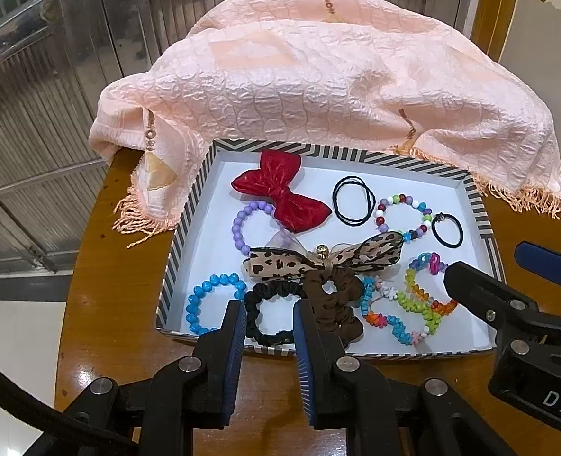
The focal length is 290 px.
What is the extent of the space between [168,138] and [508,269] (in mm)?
436

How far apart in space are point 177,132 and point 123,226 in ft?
0.421

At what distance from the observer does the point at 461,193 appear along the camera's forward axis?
32.8 cm

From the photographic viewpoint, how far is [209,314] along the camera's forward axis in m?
0.249

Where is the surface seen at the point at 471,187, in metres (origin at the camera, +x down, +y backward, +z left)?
(-0.052, -0.308, -0.240)

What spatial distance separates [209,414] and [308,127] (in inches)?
13.71

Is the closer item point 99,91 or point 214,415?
point 214,415

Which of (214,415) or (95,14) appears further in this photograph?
(95,14)

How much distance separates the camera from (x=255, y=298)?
0.251m

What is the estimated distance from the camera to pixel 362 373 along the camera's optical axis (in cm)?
7.0

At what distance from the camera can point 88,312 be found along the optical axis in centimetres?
24.8

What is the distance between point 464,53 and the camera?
36.0 cm

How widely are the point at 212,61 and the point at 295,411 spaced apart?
1.219 ft

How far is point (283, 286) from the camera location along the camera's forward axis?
0.830ft

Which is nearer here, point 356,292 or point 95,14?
point 356,292

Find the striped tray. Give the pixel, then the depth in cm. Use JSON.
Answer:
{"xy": [195, 205], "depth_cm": 29.1}

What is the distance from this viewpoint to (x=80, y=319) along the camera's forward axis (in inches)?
9.53

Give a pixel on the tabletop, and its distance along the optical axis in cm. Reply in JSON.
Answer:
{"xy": [119, 295], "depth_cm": 26.1}

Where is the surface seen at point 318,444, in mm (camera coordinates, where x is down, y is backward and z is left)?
(175, -187, -33)
